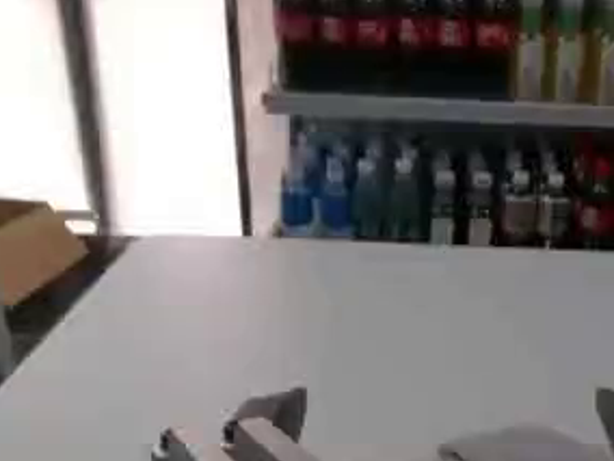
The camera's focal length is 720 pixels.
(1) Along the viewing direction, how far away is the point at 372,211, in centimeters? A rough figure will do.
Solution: About 141 cm
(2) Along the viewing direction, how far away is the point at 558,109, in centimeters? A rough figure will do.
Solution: About 124 cm
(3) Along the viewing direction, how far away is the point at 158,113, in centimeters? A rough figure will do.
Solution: About 212 cm
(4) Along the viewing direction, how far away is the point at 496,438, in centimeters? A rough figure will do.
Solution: About 38 cm
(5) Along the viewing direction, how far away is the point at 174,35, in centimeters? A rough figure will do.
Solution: About 202 cm
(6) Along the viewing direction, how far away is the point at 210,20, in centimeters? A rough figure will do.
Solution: About 198 cm
